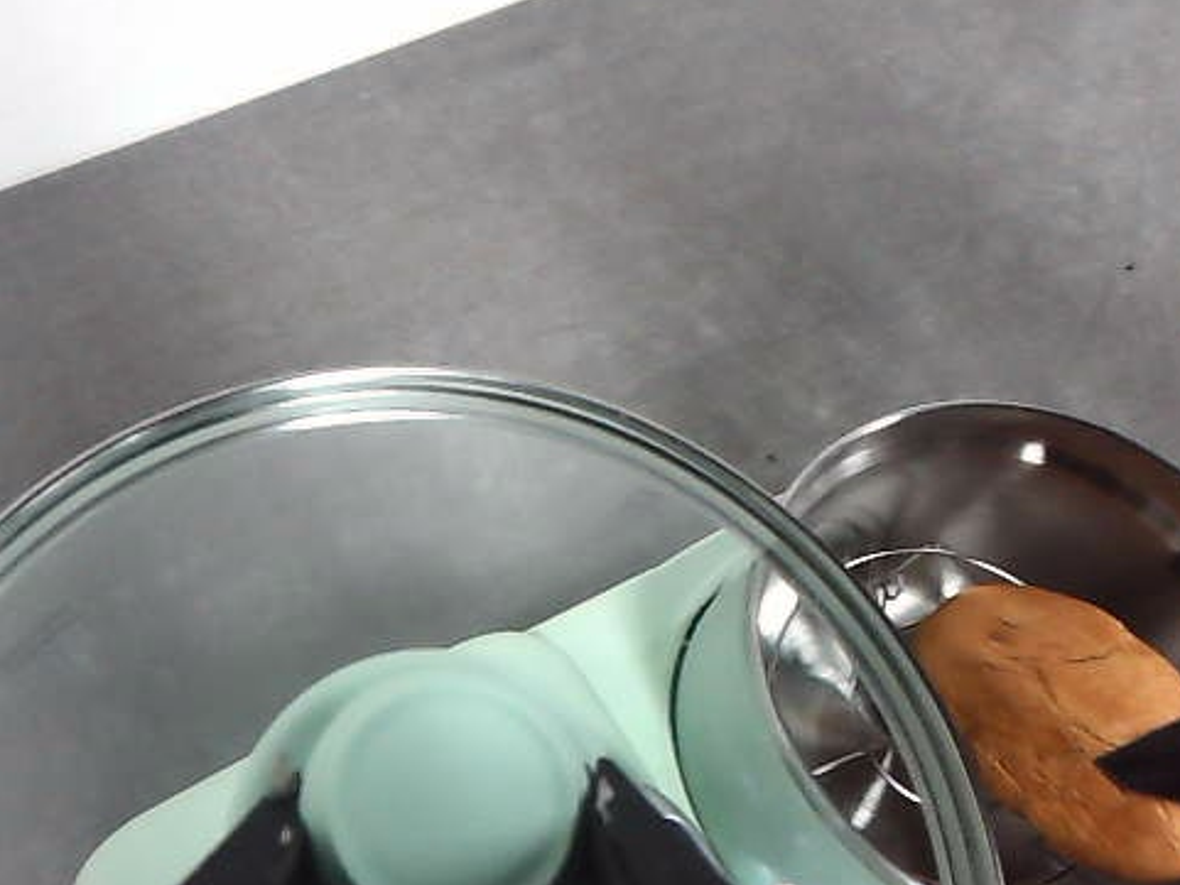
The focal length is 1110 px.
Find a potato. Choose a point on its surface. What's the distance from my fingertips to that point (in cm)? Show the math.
Where the fingertips would meet: pixel (456, 805), depth ~ 12.3 cm
Potato: pixel (1065, 721), depth ~ 29.7 cm
Forward = object depth - fingertip depth = 29.7 - 12.3 = 17.4 cm
Right of the fingertips ~ 16.3 cm
Down from the fingertips ~ 1.9 cm
Straight-line distance = sqrt(forward**2 + right**2 + down**2) = sqrt(17.4**2 + 16.3**2 + 1.9**2) = 23.9 cm
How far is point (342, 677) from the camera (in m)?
0.123
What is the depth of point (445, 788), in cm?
11.2
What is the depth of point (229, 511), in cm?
42.0
